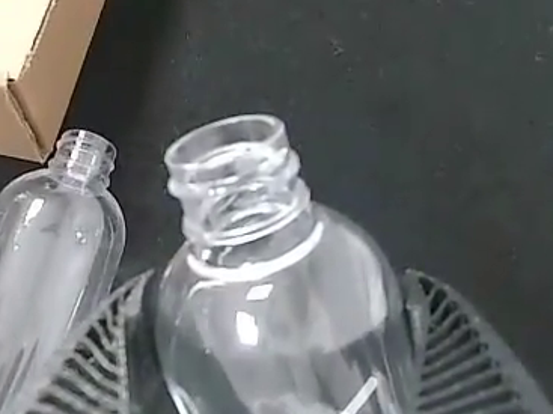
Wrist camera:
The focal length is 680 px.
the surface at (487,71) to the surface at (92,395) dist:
222 mm
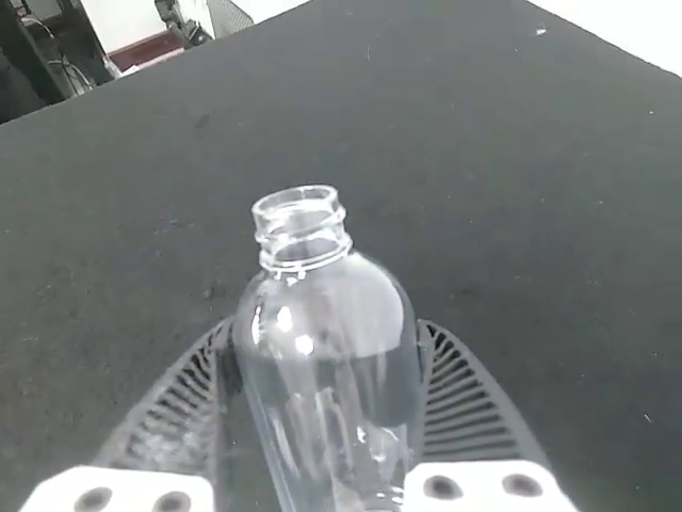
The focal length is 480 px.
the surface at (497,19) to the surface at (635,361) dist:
262 mm
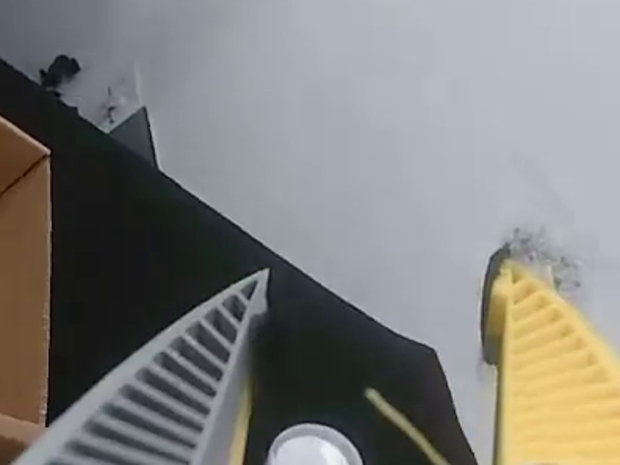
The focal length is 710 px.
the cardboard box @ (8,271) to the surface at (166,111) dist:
1012 mm
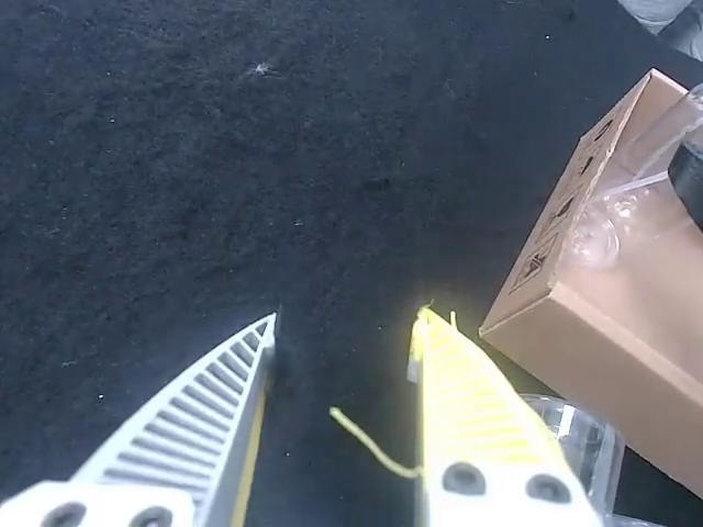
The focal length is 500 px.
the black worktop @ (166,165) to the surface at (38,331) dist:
83 mm
